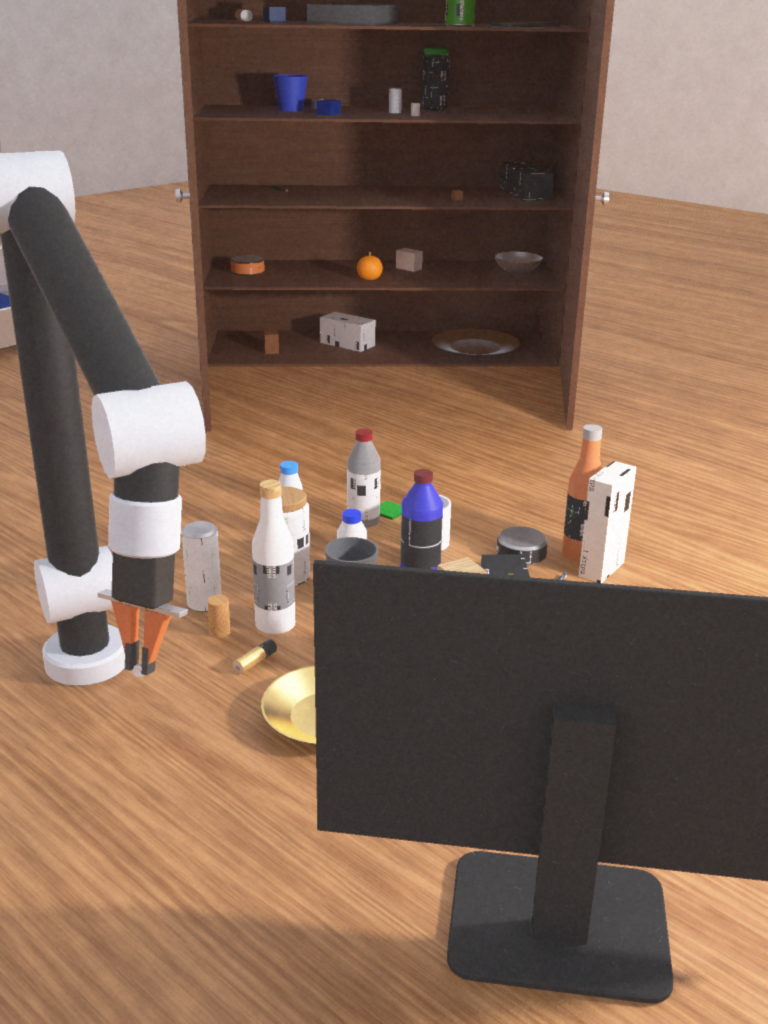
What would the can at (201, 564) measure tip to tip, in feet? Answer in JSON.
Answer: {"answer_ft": 0.5}
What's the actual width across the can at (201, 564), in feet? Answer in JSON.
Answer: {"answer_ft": 0.2}
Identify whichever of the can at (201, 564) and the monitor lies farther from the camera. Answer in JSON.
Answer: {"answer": "can"}
